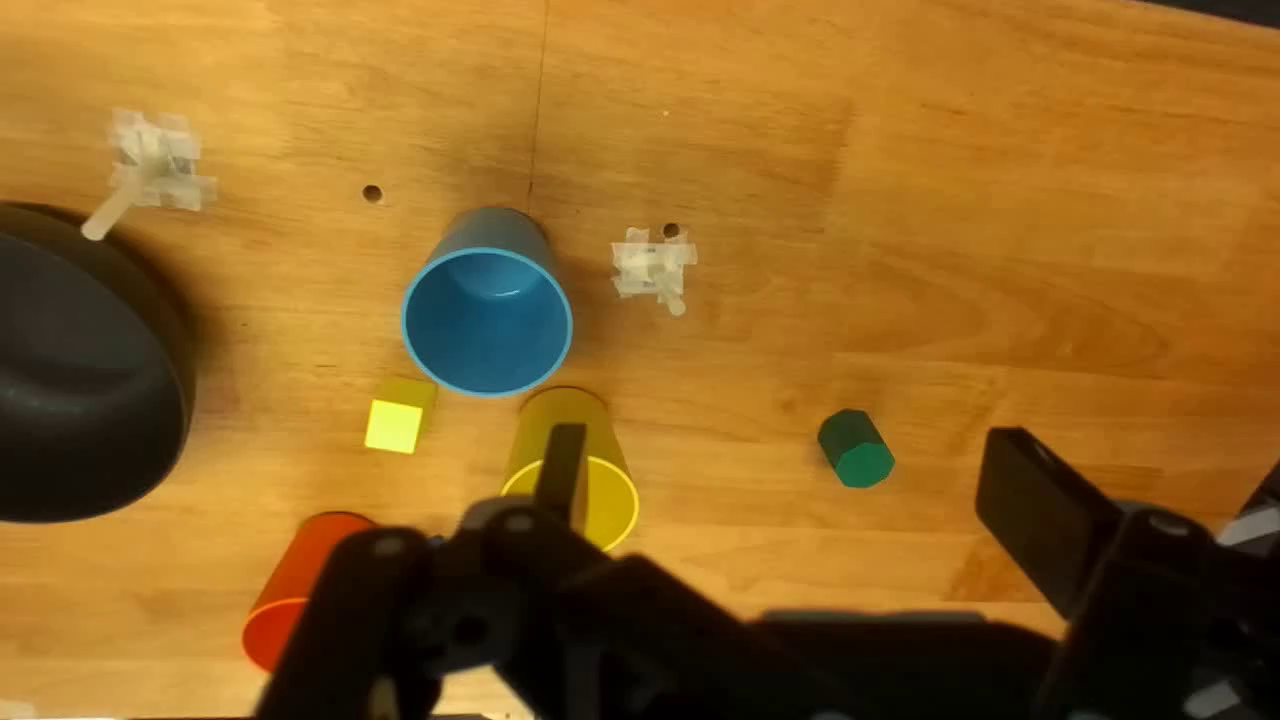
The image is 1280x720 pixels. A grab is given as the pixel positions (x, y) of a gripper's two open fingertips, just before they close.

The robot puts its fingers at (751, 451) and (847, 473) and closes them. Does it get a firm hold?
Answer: No

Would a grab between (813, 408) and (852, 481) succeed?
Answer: Yes

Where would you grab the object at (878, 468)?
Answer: [[810, 459], [887, 418]]

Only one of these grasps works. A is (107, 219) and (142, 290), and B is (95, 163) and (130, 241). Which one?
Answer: B

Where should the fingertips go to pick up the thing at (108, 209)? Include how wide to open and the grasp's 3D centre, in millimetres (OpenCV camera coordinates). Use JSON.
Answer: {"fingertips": [[85, 170], [131, 240]], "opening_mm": 31, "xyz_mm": [-223, -66, 306]}

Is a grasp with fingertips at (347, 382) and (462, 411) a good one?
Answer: Yes

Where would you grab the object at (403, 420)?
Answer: [[358, 397], [450, 414]]

